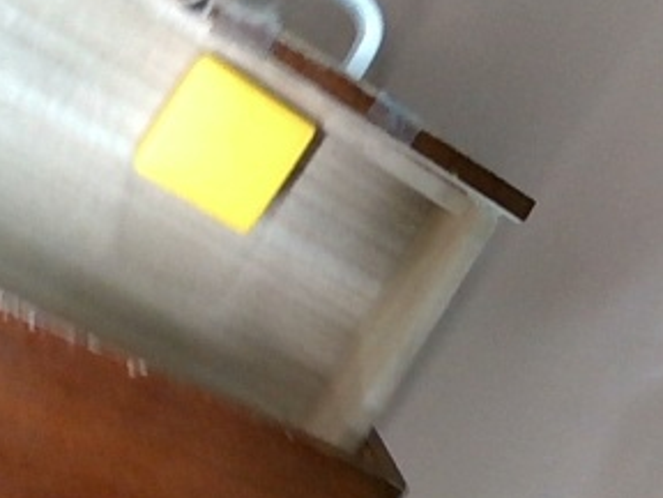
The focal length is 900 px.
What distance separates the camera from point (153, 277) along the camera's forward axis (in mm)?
389

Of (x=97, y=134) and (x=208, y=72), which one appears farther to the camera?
(x=97, y=134)

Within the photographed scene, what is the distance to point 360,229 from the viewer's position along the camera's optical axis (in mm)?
406

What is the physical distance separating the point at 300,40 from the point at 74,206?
179 mm

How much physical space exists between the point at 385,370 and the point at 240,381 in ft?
0.226

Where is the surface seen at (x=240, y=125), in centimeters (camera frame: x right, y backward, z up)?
(-3.3, -34.0, 4.5)

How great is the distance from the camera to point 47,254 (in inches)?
14.86

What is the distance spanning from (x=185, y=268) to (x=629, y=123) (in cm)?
31.0

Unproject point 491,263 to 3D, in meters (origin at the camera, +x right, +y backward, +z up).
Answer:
(0.102, -0.556, -0.010)

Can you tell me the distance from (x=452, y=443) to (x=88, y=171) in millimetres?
311

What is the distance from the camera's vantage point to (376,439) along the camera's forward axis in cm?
36.8

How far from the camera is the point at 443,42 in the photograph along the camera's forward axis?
0.517 meters

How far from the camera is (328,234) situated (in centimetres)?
40.3

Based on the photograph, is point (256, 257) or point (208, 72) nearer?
point (208, 72)

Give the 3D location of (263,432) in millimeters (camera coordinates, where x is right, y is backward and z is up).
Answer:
(-24, -325, -66)

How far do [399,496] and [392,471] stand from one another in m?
0.011

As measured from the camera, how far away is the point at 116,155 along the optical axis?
0.377 meters

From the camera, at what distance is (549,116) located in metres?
0.540

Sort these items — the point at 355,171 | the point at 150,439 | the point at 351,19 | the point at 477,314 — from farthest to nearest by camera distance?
the point at 477,314, the point at 351,19, the point at 355,171, the point at 150,439

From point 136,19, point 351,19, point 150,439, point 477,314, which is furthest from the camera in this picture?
point 477,314

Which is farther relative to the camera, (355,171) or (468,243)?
(355,171)

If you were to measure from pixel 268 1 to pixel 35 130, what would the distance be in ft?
0.562

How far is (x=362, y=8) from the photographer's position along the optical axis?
1.652 ft
